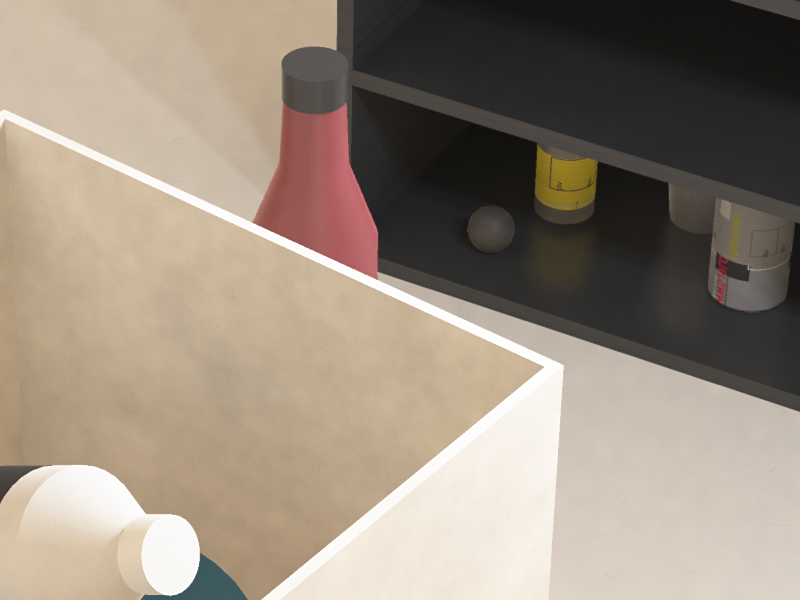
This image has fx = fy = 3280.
Input: I'd like the distance from the camera to point (523, 292). Measure in metres. Format: JSON
Output: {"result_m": 2.74}
Input: Compute the depth of point (593, 251) in camera coordinates. Measure in metres. Format: JSON
Output: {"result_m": 2.79}
Input: I want to know how far point (181, 70) is from the camera. Measure in metres. Format: JSON
Output: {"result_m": 3.04}
Input: am i right that point (386, 74) is further from camera than point (357, 430)
Format: JSON
Output: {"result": true}
Input: How far does point (738, 77) lie from the point of view of this shot? Measure in metres. Format: JSON
Output: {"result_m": 2.68}
